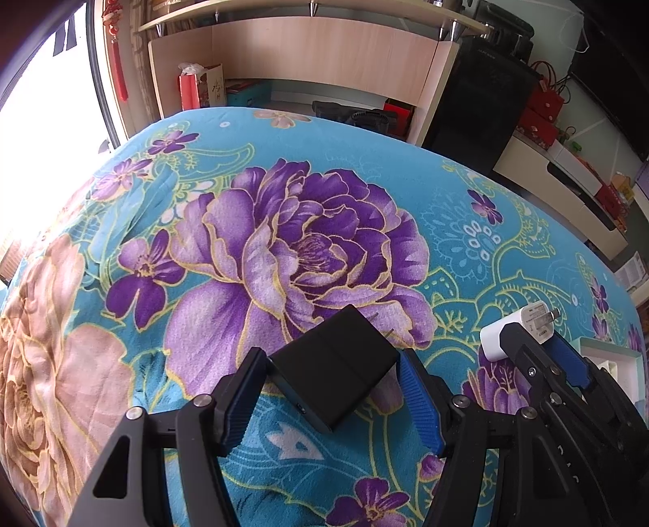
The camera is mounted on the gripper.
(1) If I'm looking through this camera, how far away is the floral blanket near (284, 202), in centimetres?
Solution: 18cm from the camera.
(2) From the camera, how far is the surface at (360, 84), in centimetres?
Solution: Somewhere near 93cm.
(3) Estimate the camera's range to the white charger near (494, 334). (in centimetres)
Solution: The camera is 13cm from the white charger near (494, 334).
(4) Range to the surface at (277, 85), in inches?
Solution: I'd say 45in.
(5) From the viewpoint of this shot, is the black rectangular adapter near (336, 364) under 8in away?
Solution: Yep
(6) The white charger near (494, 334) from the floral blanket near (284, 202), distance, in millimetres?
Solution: Straight line: 178mm.
